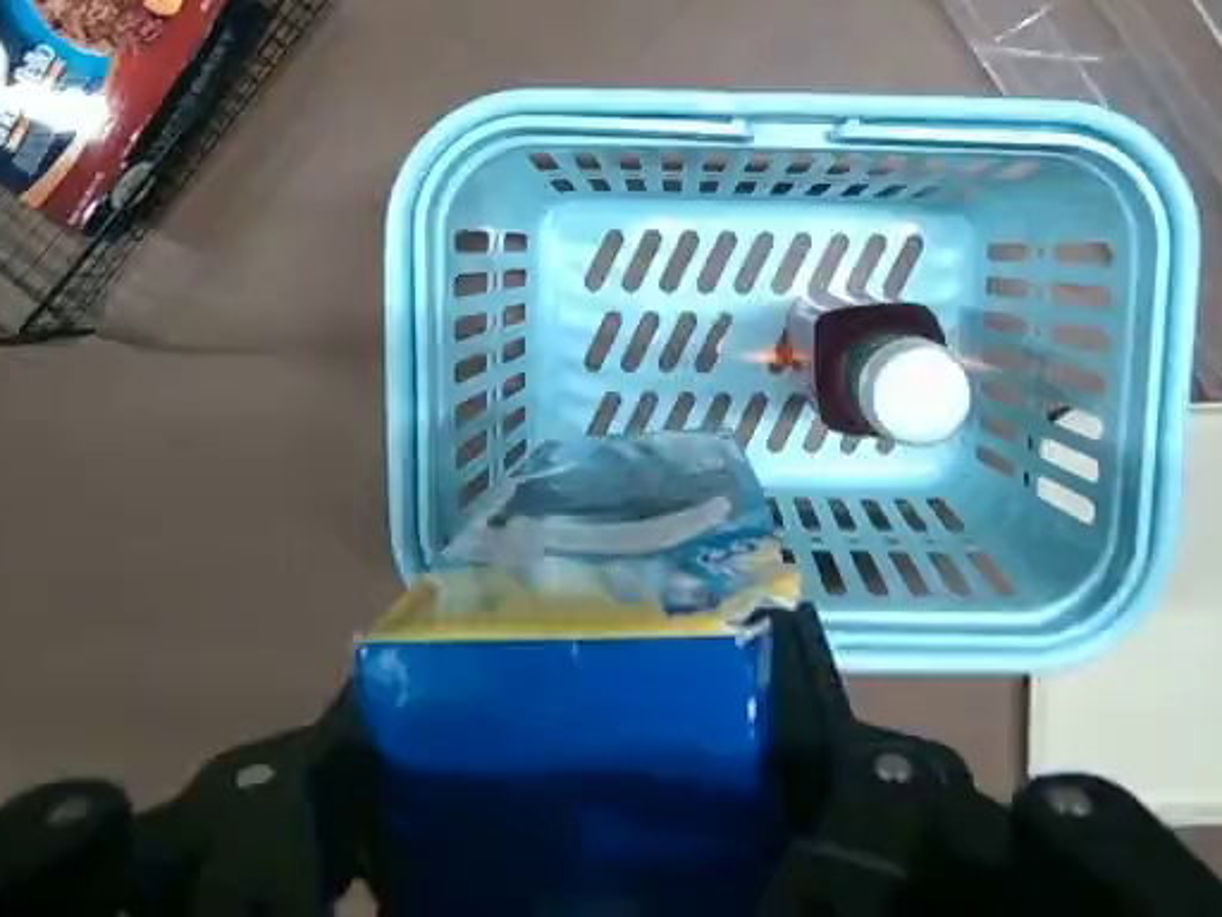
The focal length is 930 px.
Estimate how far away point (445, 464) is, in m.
0.392
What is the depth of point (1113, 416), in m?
0.393
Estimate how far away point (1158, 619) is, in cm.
56.2
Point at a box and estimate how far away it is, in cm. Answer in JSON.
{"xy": [77, 39], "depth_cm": 47.1}
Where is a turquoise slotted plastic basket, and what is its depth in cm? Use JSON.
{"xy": [602, 249], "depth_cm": 53.7}
